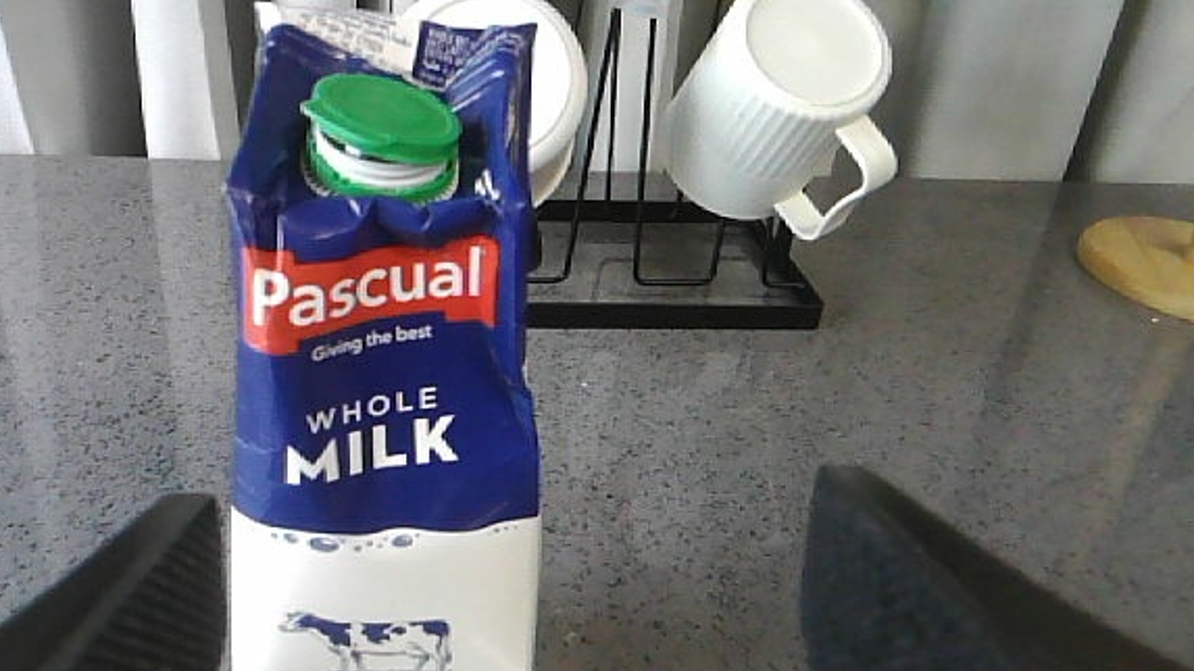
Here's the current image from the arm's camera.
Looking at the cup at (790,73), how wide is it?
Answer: 9.6 cm.
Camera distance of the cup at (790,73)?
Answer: 43.4 cm.
